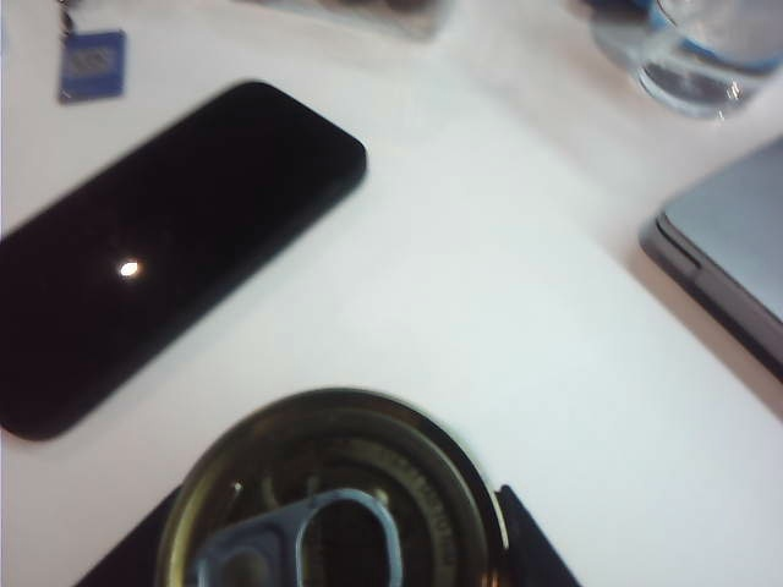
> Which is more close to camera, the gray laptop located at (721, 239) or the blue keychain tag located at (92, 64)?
the gray laptop
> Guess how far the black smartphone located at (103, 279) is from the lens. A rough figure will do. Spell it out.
eight inches
